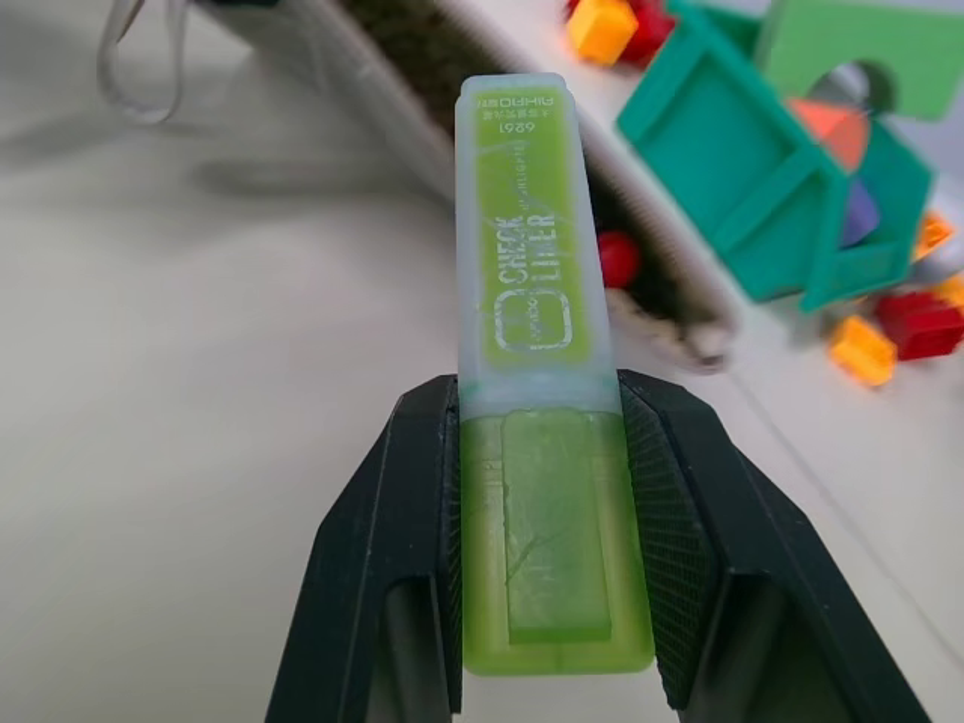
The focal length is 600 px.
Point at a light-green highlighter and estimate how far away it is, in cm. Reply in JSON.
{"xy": [553, 586], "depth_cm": 7.4}
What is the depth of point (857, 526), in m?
0.247
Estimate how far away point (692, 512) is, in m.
0.061
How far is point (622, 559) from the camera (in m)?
0.076
